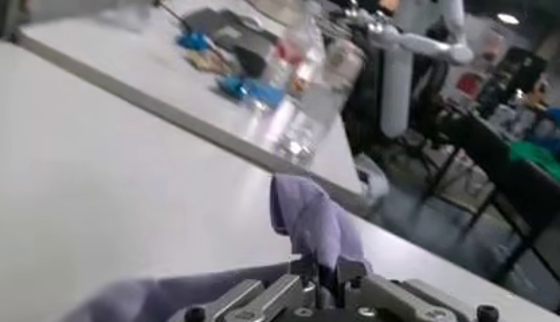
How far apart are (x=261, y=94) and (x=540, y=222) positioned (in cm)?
197.7

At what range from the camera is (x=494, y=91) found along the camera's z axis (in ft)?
17.284

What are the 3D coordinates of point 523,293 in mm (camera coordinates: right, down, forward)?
(1552, 843, 2740)

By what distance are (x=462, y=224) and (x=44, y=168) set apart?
342.0 centimetres

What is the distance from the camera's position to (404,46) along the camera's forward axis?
1.998 meters

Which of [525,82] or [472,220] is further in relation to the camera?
[525,82]

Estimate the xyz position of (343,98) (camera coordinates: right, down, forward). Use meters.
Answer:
(0.105, -0.103, 0.730)

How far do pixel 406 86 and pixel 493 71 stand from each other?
3.486 meters

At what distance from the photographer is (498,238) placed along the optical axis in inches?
137.54

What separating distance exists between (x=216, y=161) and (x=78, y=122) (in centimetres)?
17.2

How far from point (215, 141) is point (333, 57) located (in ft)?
0.759

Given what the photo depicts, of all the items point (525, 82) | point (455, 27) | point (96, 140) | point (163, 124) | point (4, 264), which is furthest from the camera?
point (525, 82)

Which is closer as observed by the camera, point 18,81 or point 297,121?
point 18,81

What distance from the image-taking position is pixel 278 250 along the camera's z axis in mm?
486

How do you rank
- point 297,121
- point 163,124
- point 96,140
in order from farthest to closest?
point 297,121
point 163,124
point 96,140

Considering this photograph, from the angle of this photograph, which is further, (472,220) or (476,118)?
(472,220)

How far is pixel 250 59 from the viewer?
1.108m

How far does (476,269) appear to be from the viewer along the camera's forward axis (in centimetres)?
279.1

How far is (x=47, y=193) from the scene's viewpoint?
398 millimetres

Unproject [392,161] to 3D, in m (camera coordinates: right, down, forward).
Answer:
(1.020, 0.006, 3.955)

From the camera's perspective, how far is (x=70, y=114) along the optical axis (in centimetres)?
52.6

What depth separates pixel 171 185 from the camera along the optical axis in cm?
49.6

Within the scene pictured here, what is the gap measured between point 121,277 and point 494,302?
0.512 meters
